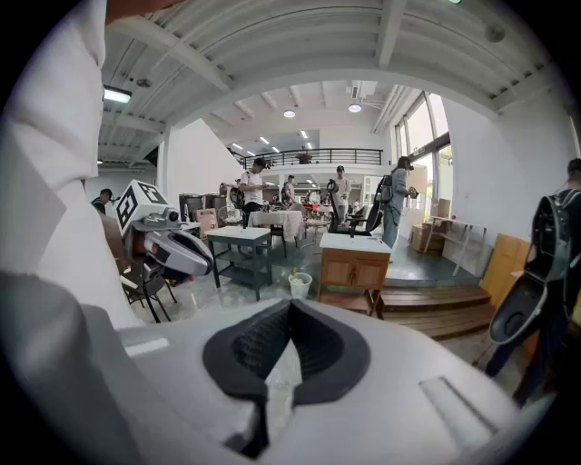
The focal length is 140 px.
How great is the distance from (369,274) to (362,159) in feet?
23.20

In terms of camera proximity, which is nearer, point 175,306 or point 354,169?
point 175,306

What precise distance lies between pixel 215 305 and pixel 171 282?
92.7cm

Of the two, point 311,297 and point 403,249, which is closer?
point 311,297

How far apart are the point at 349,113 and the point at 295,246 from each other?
7513 mm

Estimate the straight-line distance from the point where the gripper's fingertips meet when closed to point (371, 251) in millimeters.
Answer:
1149

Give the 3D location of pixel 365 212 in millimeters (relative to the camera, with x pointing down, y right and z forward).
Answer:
(-376, 1313, 2270)

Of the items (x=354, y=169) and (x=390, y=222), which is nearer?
(x=390, y=222)

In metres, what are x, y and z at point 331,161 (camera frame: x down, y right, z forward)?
(-3.724, 2.061, 6.482)

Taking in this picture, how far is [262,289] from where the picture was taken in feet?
5.70

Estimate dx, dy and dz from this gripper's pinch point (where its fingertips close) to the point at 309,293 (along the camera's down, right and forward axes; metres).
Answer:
(0.725, 0.226, 1.559)

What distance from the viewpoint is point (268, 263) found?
1763 millimetres

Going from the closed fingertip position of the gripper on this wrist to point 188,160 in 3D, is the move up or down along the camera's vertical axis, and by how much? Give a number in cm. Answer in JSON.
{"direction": "up", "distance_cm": 191.9}

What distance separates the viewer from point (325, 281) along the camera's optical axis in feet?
3.98

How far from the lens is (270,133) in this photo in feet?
21.55

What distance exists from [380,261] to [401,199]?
3.889ft

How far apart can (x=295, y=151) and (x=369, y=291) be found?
25.119ft

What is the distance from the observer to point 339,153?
20.631ft

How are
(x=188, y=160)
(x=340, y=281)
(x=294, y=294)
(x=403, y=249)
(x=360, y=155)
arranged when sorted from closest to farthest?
(x=340, y=281)
(x=294, y=294)
(x=403, y=249)
(x=188, y=160)
(x=360, y=155)

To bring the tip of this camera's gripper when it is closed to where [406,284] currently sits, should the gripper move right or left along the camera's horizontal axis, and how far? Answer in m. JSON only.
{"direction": "right", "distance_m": 1.432}

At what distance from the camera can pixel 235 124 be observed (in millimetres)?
6731

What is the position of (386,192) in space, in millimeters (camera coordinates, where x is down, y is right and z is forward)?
(-575, 1320, 1660)

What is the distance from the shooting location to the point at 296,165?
6.75 metres

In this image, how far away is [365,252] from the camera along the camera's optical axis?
3.460 feet

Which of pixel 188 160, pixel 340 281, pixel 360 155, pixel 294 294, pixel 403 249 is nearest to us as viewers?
pixel 340 281

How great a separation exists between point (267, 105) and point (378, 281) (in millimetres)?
8617

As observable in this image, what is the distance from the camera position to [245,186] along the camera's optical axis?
1.90 m
